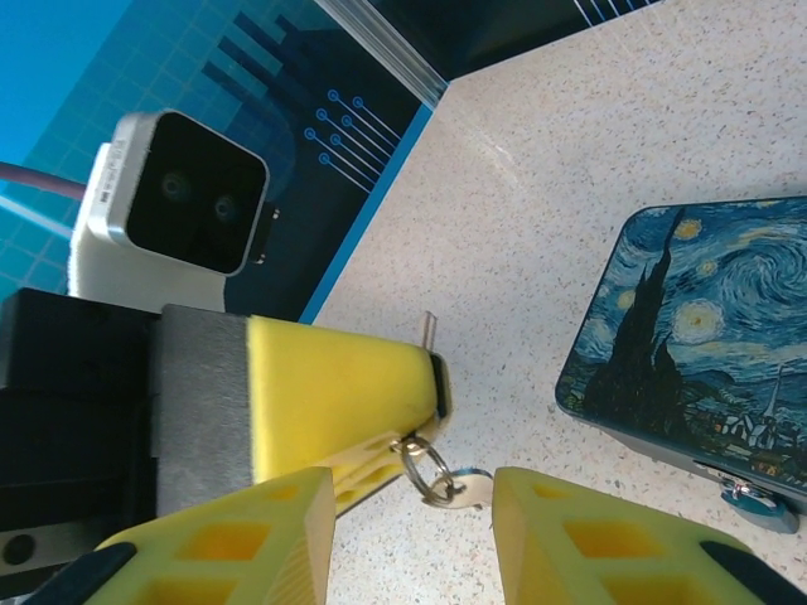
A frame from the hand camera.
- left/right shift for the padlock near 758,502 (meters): 0.154 right
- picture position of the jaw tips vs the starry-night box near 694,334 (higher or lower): lower
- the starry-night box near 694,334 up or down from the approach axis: down
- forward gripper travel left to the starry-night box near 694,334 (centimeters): 13.1
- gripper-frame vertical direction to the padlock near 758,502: down
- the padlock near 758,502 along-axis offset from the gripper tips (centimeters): 8.8
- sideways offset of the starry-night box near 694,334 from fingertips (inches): 5.2 right
